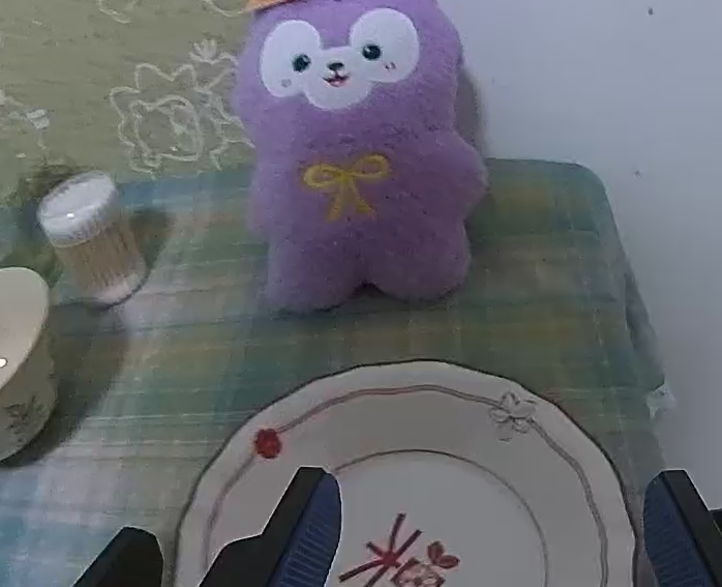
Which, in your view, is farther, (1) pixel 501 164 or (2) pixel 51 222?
(1) pixel 501 164

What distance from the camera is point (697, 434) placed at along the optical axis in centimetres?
67.6

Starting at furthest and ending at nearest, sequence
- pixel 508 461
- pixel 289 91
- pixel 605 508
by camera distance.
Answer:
1. pixel 289 91
2. pixel 508 461
3. pixel 605 508

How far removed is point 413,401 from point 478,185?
141mm

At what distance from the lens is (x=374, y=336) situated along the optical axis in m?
0.347

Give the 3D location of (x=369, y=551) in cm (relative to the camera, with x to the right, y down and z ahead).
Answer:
(0.1, 10.5, 24.8)

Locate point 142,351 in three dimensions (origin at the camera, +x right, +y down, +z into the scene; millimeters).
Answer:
(-135, 34, 374)

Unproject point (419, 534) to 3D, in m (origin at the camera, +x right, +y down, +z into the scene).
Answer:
(0.022, 0.099, 0.249)

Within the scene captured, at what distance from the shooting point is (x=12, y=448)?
0.985 ft

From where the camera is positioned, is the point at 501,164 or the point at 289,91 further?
the point at 501,164

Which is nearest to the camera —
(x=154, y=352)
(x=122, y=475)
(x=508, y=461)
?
(x=508, y=461)

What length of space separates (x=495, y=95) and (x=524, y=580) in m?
0.330

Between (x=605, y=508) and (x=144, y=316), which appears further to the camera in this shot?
(x=144, y=316)

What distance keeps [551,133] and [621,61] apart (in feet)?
0.247

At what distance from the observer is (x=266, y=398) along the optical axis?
1.079ft

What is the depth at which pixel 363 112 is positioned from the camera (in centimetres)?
32.7

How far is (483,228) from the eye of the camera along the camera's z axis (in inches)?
15.80

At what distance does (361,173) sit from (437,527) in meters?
0.181

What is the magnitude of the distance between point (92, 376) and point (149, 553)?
263 millimetres

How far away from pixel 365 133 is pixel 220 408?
0.162 metres

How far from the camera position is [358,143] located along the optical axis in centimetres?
32.7

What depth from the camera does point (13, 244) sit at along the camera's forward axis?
405mm

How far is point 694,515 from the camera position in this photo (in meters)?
0.088
